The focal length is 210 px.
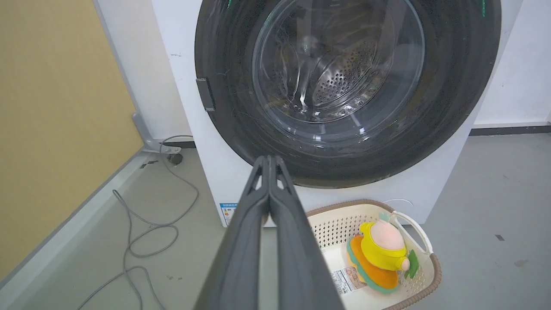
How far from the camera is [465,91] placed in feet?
1.13

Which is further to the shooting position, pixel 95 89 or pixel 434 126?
pixel 95 89

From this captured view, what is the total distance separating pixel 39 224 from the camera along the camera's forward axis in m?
0.62

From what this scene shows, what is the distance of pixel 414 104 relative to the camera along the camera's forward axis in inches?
15.63

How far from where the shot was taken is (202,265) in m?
0.61

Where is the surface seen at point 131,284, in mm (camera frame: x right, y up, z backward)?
(-402, -384, -580)

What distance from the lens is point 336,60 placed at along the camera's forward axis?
1.384 ft

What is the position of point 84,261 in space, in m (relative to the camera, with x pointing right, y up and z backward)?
(-0.610, -0.363, -0.650)

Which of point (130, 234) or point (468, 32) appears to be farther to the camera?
point (130, 234)

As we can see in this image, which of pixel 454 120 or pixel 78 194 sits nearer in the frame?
pixel 454 120

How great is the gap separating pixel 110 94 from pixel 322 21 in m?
0.93

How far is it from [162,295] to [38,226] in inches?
18.21

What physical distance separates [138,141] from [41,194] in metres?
0.46

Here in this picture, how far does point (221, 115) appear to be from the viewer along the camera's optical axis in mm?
415

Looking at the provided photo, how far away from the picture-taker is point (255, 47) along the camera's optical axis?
38.8cm

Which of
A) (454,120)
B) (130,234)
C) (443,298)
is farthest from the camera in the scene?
(130,234)

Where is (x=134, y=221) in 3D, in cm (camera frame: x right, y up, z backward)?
(-51.5, -27.2, -77.4)

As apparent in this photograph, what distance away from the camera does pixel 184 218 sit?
0.77 m

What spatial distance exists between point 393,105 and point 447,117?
0.10 meters

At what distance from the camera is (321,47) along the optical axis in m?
0.41

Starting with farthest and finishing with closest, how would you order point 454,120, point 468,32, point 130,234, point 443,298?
point 130,234 → point 443,298 → point 454,120 → point 468,32

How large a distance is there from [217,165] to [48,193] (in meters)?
0.60

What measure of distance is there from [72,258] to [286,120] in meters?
0.83
